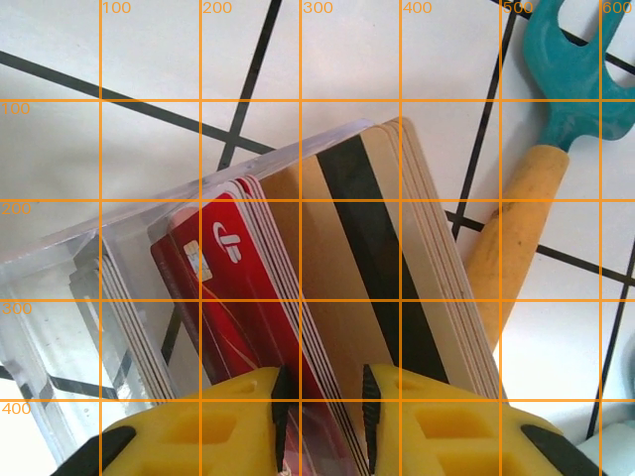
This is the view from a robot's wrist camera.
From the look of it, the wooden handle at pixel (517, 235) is 15 centimetres from the camera.
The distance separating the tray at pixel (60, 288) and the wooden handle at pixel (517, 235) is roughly 17 centimetres.
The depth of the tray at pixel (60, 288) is 13 centimetres.
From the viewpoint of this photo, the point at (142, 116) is 14 centimetres away.
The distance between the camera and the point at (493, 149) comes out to 17 centimetres.
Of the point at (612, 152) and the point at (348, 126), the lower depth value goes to the point at (348, 126).
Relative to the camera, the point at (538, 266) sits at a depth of 18 centimetres.
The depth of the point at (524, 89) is 18 centimetres.
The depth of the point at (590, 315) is 19 centimetres.
